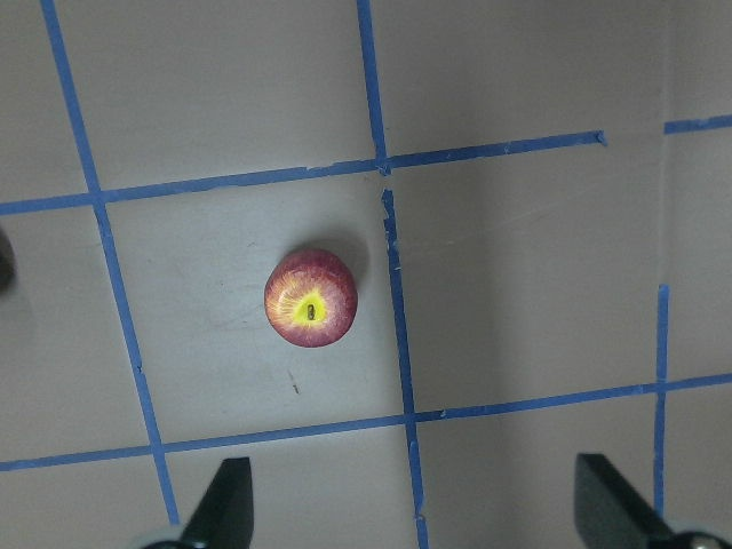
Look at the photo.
Q1. how much the gripper must go left-right, up-down and front-back for touching the apple at 311,296 in inches?
A1. left by 2.3 inches, up by 0.6 inches, forward by 9.7 inches

